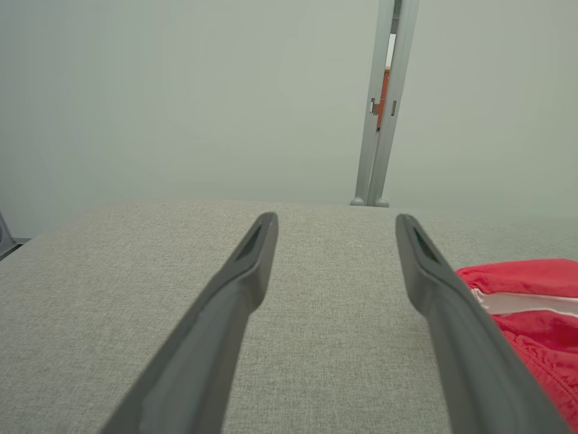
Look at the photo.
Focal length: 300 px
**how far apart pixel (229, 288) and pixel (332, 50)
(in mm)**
~674 millimeters.

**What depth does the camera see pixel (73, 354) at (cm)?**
~24 centimeters.

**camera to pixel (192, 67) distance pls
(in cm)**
~66 centimeters.

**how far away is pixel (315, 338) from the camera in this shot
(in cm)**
~24 centimeters.

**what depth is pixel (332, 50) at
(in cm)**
~62 centimeters.

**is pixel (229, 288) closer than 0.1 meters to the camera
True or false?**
True.

